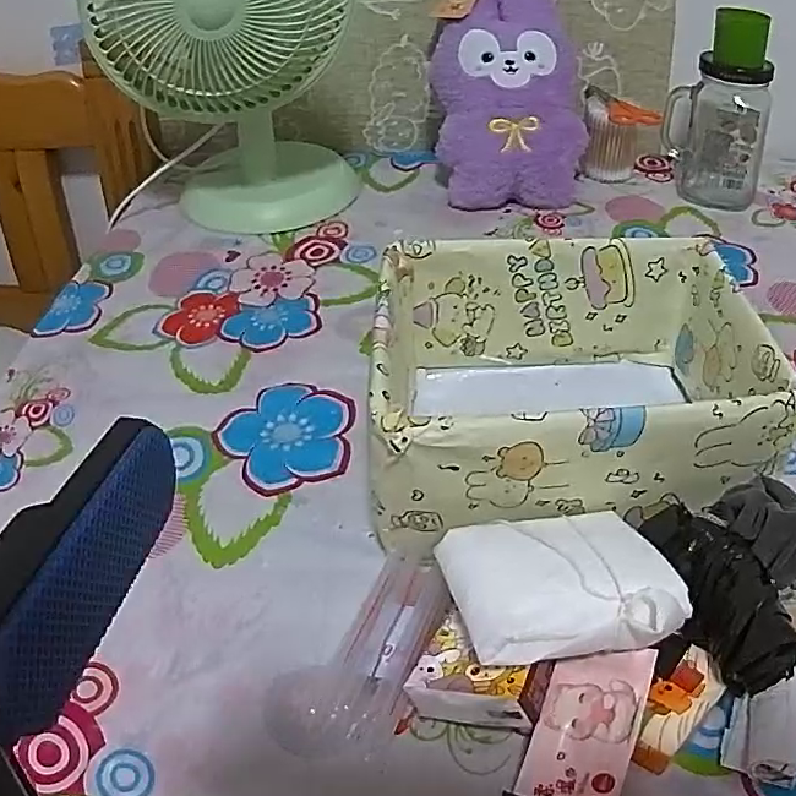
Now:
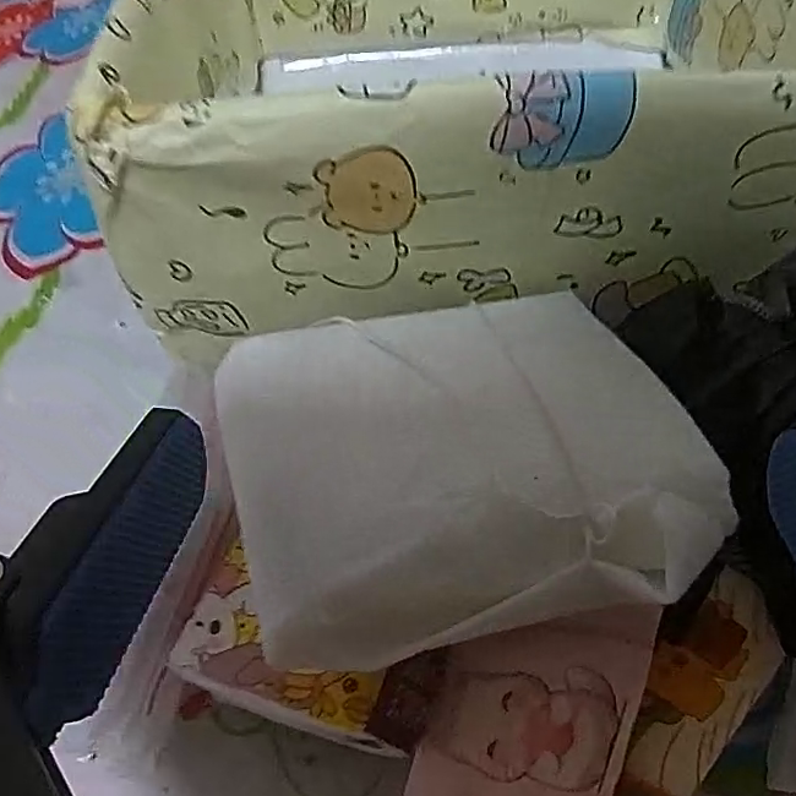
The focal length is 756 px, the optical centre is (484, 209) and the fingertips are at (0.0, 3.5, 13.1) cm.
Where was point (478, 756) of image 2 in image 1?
[566, 726]
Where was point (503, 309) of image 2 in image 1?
[579, 518]
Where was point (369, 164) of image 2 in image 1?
[523, 449]
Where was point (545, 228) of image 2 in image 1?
[601, 479]
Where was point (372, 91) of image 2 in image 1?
[527, 416]
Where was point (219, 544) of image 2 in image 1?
[431, 629]
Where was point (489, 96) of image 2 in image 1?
[578, 419]
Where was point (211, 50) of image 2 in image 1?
[403, 370]
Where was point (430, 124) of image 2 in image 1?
[552, 432]
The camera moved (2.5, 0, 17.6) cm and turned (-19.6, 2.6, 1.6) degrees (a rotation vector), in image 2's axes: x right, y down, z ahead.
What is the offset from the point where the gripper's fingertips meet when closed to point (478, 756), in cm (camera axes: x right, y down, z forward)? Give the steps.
Match in image 1: (566, 726)
Lens distortion: too large to triangulate
Depth ~ 11.8 cm
Right of the camera ~ -0.1 cm
Down from the camera ~ 10.6 cm
Offset = (right, down, depth) - fingertips = (-0.1, 10.6, 11.8) - (0.0, 3.5, 13.1) = (-0.1, 7.1, -1.3) cm
If I closed now, would that point be between the fingertips? no
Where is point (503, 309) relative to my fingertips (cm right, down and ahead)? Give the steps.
Match in image 1: (579, 518)
Lens distortion: too large to triangulate
Depth ~ 16.4 cm
Right of the camera = (x - centre x) * depth / focal length = (503 - 484) * 16.4 / 756 = 0.4 cm
Down from the camera = (y - centre y) * depth / focal length = (309 - 209) * 16.4 / 756 = 2.2 cm
Offset = (right, down, depth) - fingertips = (0.4, 2.2, 16.4) - (0.0, 3.5, 13.1) = (0.4, -1.3, 3.3) cm
If I closed now, would that point be between the fingertips? no
